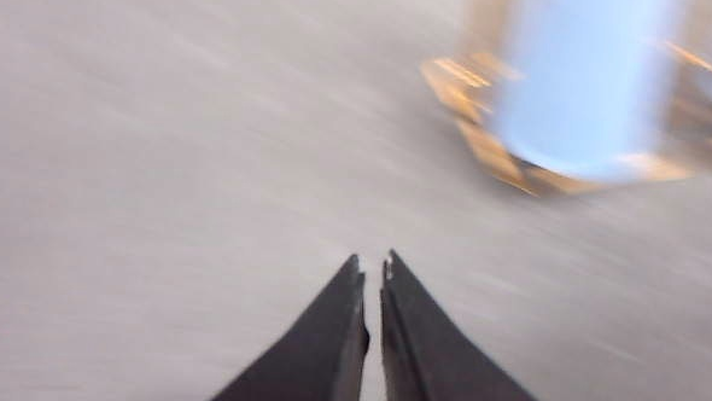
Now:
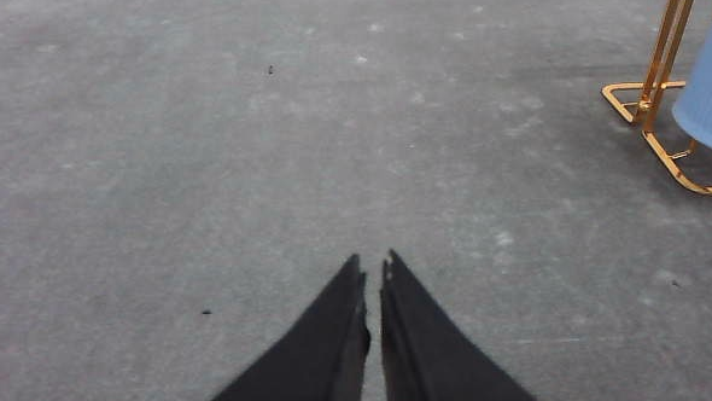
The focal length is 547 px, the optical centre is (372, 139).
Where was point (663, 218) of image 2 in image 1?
[490, 219]
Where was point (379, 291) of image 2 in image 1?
on the gripper
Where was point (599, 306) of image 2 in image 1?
hidden
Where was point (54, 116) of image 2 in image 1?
out of view
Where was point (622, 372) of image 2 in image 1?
hidden
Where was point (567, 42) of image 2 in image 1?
[417, 28]
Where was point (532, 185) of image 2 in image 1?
[377, 196]
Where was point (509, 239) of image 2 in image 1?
hidden
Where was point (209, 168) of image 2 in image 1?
[38, 208]
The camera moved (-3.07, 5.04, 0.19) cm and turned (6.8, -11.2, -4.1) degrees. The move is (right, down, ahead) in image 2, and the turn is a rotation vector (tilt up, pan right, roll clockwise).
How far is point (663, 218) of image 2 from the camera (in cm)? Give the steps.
Same point in image 1: (490, 219)
Lens distortion: small
Corrected for the turn = (490, 219) rotated by (-6.8, 11.2, 4.1) degrees = (604, 308)
Disparity in y = 308 - 218 = 90 px
Pixels from centre = 308 - 139 = 169 px
Depth = (focal length × move down - pixels from centre × move ahead) / disparity = (547 × 5.04 - 169 × 0.19) / 90 = (2756.88 - 32.11) / 90 = 2724.77 / 90 = 30.3 cm
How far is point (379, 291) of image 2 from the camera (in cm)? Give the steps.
Same point in image 1: it moves with the camera, so can't triangulate
Depth ≈ 10.9 cm
